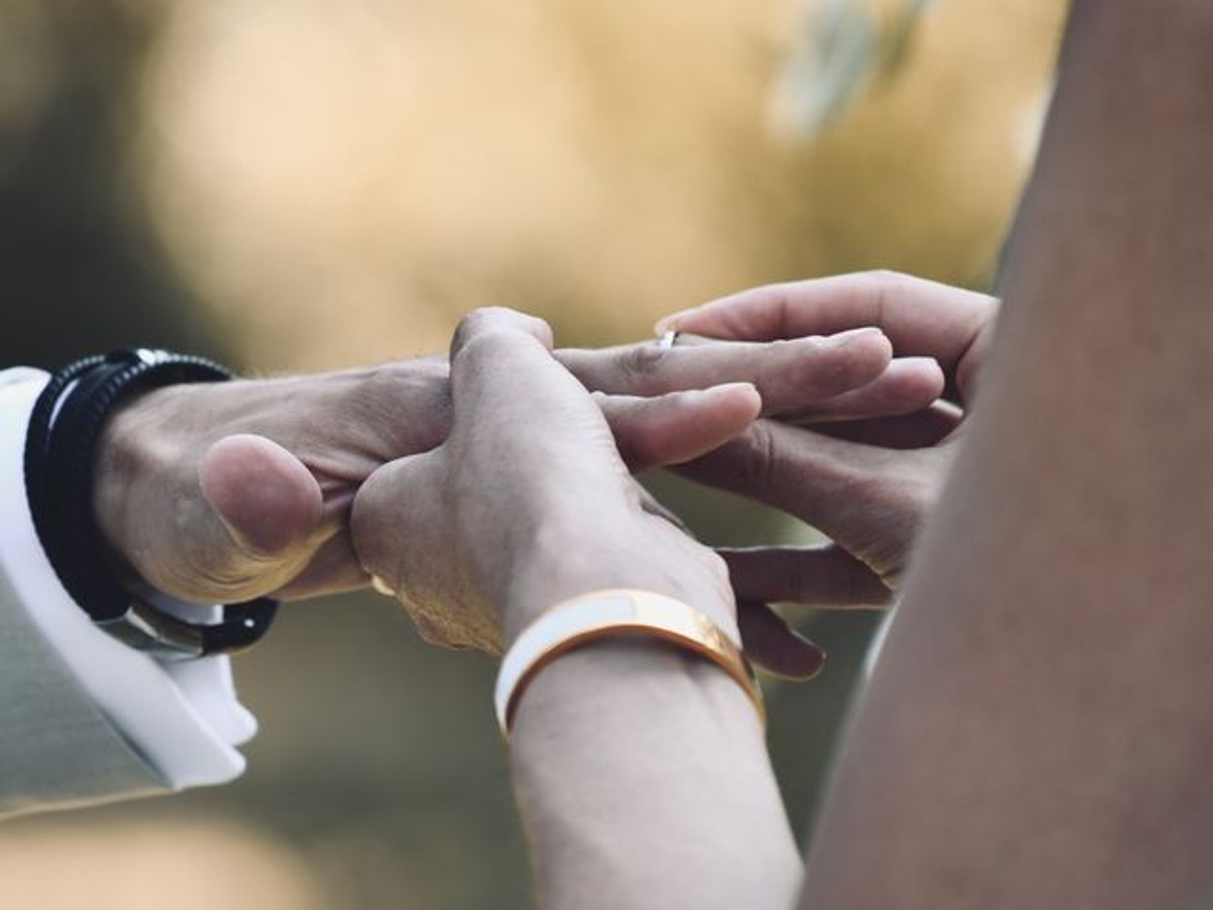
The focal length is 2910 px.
### How far away from the viewer does the gold and white bangle bracelet at (616, 622) sit in cm? Answer in a sentence.
The distance from the camera to the gold and white bangle bracelet at (616, 622) comes out to 65.5cm.

